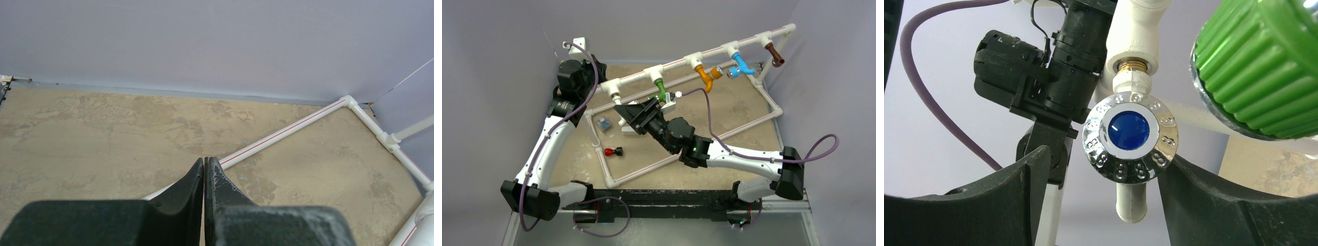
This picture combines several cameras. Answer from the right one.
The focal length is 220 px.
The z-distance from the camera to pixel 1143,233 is 661mm.
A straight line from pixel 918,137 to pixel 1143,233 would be 671mm long.
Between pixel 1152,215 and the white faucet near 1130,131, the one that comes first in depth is the white faucet near 1130,131.
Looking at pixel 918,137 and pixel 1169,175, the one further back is pixel 918,137.
